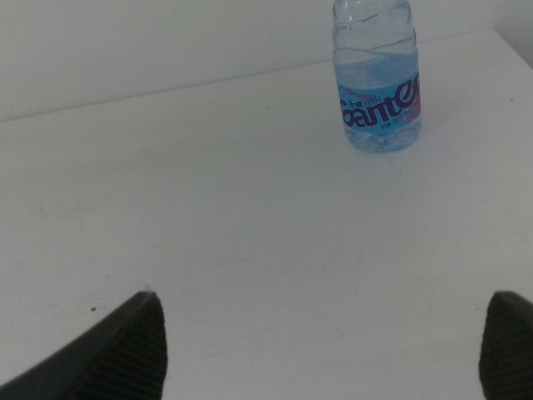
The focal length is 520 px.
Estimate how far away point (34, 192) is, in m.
0.485
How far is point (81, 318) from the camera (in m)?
0.342
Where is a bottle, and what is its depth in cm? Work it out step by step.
Pixel: (374, 36)
Endpoints: (334, 69), (418, 65)
Span in pixels = √((418 − 334)² + (69 − 65)²) = 84 px
Real span ≈ 6.3 cm
Distance = focal length × real span / span in pixels = 520 × 6.3 / 84 = 39.0 cm
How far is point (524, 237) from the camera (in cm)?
32.9
